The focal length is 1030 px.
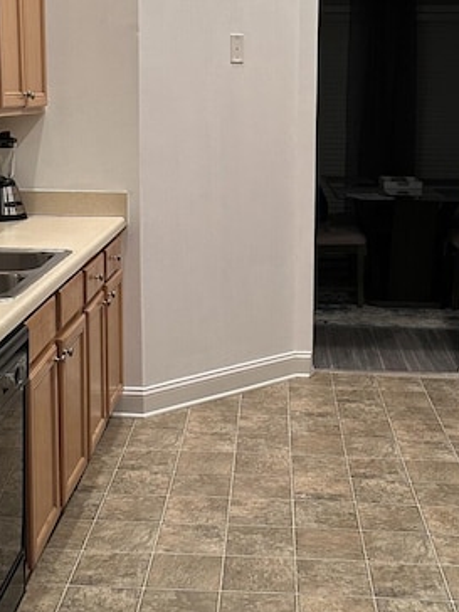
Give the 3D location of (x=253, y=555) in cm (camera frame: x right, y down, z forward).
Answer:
(8, 81, 338)

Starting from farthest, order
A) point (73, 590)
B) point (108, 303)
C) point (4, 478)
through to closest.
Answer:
point (108, 303) > point (73, 590) > point (4, 478)

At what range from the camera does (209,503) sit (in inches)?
149

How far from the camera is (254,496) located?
12.7 ft

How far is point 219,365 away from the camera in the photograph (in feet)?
16.5

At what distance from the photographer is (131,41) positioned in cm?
439

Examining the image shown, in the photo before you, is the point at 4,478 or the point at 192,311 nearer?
the point at 4,478

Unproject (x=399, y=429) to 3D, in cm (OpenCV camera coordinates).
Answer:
(76, 55, 462)

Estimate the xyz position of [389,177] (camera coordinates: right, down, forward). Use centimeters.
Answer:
(85, -69, 544)

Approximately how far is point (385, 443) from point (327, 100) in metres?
1.87

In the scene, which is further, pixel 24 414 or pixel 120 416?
pixel 120 416

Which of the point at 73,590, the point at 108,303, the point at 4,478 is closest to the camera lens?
the point at 4,478

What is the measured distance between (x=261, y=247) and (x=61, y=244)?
158cm

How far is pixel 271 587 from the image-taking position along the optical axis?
3.16 meters

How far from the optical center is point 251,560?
131 inches

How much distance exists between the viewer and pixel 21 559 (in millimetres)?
2881

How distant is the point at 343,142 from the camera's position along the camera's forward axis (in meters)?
5.38

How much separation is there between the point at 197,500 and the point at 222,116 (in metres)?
1.87

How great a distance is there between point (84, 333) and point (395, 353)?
248 centimetres

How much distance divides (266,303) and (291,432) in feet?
2.86

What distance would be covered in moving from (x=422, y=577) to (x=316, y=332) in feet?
8.54

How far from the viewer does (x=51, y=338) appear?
3.16 meters

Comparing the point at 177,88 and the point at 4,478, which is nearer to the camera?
the point at 4,478
